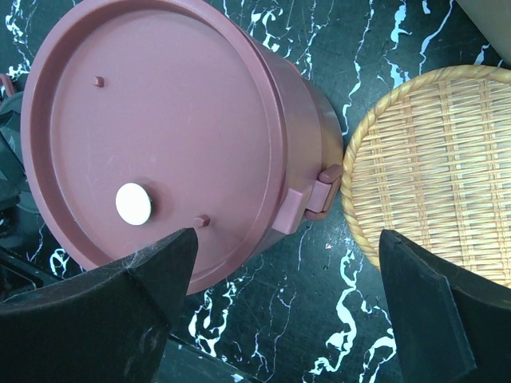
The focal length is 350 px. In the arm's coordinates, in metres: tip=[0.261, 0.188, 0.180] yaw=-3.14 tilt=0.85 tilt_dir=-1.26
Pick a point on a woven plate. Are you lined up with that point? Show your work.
Woven plate: at (470, 163)
Going straight down, the gripper lands at: (288, 234)
Offset right in the image: about 0.093 m
Offset up in the image: about 0.033 m
Image right, in the arm's axes = (cos(yaw), sin(yaw)) = (cos(-3.14), sin(-3.14)) = (-1.000, -0.002)
Image up, in the arm's axes = (-sin(yaw), cos(yaw)) = (0.002, -1.000)
Move = offset right * image right + offset up * image up = 0.093 * (-1.000, -0.002) + 0.033 * (0.002, -1.000) = (-0.093, -0.033) m
Goal = tip + move = (0.261, 0.188) + (-0.093, -0.033) = (0.168, 0.155) m
Distance to move = sqrt((-0.093)^2 + (-0.033)^2) = 0.099 m
Lined up (within 0.02 m)? 0.099 >= 0.02, so no
